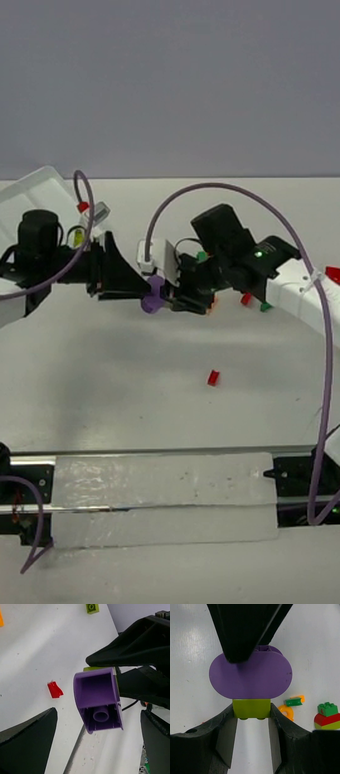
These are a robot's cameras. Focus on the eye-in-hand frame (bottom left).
the small red brick at pixel (x=54, y=690) sideways correction - left by 10 cm
